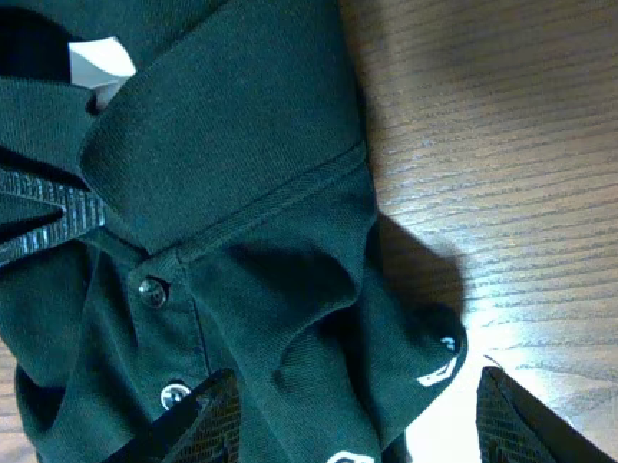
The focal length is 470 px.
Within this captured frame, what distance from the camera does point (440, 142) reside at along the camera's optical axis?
18.0 centimetres

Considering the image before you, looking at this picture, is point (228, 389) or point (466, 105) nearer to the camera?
point (228, 389)

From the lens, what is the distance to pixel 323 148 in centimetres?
16.7

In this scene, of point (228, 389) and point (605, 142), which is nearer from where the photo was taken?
point (228, 389)

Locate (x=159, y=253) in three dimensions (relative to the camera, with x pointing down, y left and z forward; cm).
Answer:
(0.8, 5.3, 17.3)

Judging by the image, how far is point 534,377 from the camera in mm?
188

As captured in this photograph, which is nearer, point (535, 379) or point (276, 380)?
point (276, 380)

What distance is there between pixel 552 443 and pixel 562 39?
15.3 centimetres

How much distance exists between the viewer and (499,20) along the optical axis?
166 millimetres

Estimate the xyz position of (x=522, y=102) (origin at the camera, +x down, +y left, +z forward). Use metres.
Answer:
(-0.049, -0.081, 0.169)

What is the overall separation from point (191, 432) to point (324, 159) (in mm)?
115

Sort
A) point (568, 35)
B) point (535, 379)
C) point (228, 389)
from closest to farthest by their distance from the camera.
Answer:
point (228, 389), point (568, 35), point (535, 379)

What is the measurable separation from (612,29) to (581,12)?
13mm

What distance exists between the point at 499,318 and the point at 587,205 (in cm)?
5.7

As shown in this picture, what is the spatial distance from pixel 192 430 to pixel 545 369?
16.6 cm

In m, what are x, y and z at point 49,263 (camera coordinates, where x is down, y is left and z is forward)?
(0.014, 0.114, 0.217)

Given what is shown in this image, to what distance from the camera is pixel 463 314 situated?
191mm

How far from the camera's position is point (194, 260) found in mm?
169

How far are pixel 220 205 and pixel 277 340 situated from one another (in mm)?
51

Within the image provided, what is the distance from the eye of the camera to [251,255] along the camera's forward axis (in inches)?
6.68

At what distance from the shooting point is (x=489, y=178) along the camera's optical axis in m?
0.178

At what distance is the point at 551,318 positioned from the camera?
0.181 meters

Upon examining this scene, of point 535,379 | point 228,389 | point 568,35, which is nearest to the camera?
point 228,389
